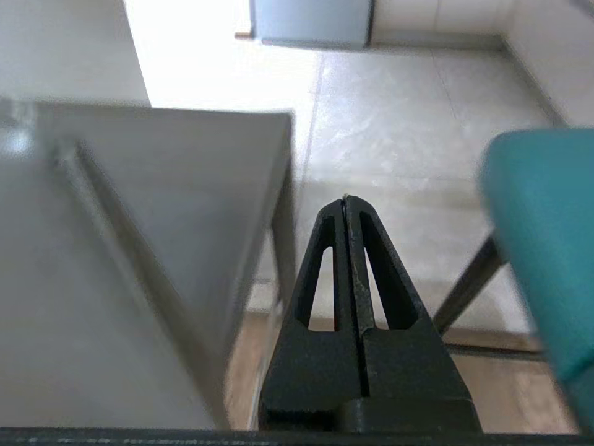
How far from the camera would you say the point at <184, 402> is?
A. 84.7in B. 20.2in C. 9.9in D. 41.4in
C
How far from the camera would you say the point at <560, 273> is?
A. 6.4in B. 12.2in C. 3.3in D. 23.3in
B
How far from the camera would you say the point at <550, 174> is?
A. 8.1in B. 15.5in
B
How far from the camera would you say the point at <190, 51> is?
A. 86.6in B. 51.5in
A
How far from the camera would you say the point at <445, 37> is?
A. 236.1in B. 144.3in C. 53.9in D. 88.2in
D
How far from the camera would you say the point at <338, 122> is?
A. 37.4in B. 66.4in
B
